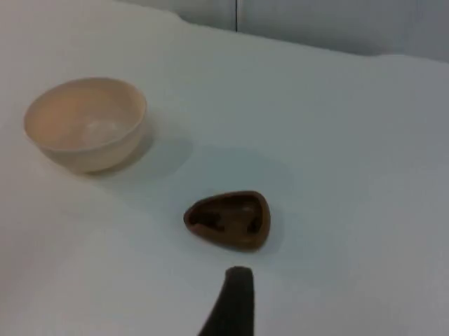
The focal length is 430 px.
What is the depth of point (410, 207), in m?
0.496
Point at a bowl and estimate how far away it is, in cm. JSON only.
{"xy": [85, 122], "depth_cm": 58.8}
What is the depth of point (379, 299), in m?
0.420
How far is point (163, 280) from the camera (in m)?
0.440
